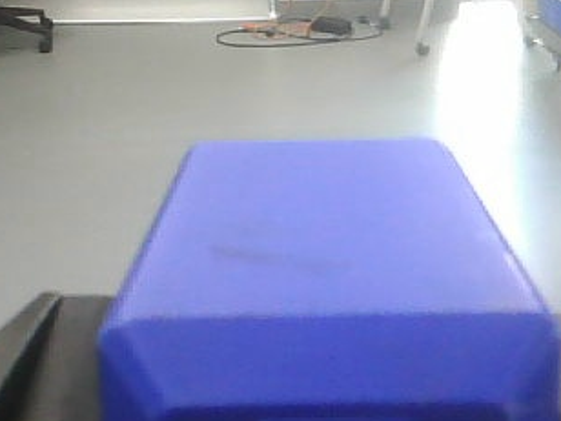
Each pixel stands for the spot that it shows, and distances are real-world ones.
Find the distance between point x=11, y=296 and point x=6, y=398.
2.06m or so.
Is it point x=177, y=232 or point x=104, y=279 that's closer to the camera?
Looks like point x=177, y=232.
Determine whether point x=11, y=296 is positioned at a distance of less than 1m from the camera. (Y/N)
N
Tell me how far into the scene point x=436, y=66 sits, measured from the camera.
Maybe 3.49m.
